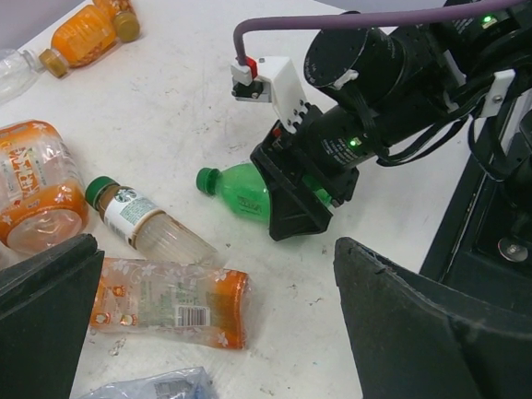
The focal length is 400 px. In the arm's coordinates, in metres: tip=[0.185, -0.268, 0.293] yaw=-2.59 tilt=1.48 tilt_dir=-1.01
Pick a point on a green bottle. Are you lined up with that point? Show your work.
Green bottle: at (237, 183)
Where the gripper would land if it went straight down: (233, 379)
Error right in the picture ≈ 0.004 m
Error up in the picture ≈ 0.195 m
Picture right, in the arm's axes = (cos(yaw), sin(yaw)) = (cos(-2.59), sin(-2.59)) = (-0.852, -0.524)
Picture up, in the arm's axes = (-sin(yaw), cos(yaw)) = (0.524, -0.852)
Move = error right × picture right + error up × picture up = 0.004 × (-0.852, -0.524) + 0.195 × (0.524, -0.852) = (0.099, -0.168) m
Goal = tip + move = (0.185, -0.268) + (0.099, -0.168) = (0.284, -0.436) m
Length of the move = √(0.099² + (-0.168)²) = 0.195 m
Lined up (within 0.02 m)? 0.195 ≥ 0.02, so no
